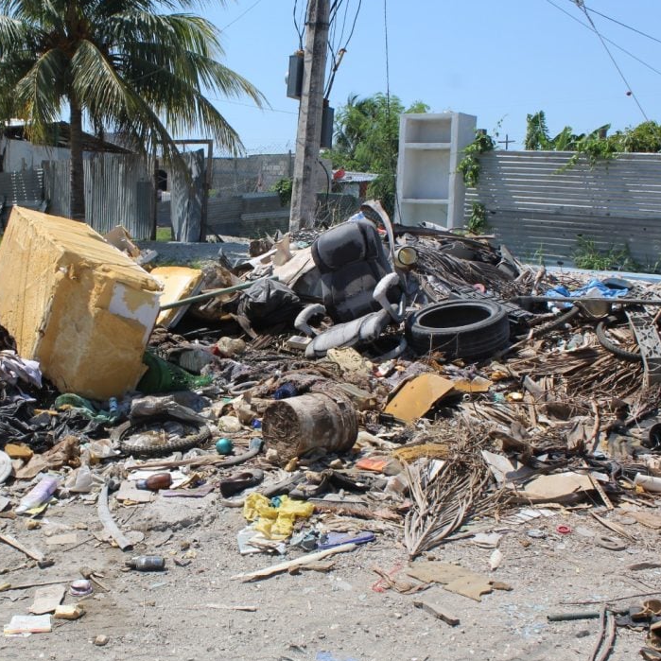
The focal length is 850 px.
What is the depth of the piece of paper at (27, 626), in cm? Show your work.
Edges: (4, 626), (52, 625)
Physical size across the line of sight ≈ 20.8 cm
Apparent size = √((52 - 4)² + (626 - 625)²) = 48 px
Depth = focal length · physical size / apparent size = 850 · 20.8 / 48 = 368.3 cm
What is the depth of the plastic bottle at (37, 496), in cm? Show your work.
Edges: (57, 474), (20, 514)
Physical size across the line of sight ≈ 32.1 cm
Apparent size = √((57 - 20)² + (514 - 474)²) = 54 px
Depth = focal length · physical size / apparent size = 850 · 32.1 / 54 = 505.3 cm
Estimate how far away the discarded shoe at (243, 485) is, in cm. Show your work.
Edges: (219, 490), (263, 475)
Physical size across the line of sight ≈ 27.9 cm
Apparent size = √((263 - 219)² + (490 - 475)²) = 46 px
Depth = focal length · physical size / apparent size = 850 · 27.9 / 46 = 515.5 cm
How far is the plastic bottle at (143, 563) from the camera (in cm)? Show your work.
Edges: (125, 563), (166, 563)
Physical size across the line of sight ≈ 20.1 cm
Apparent size = 166 - 125 = 41 px
Depth = focal length · physical size / apparent size = 850 · 20.1 / 41 = 416.7 cm
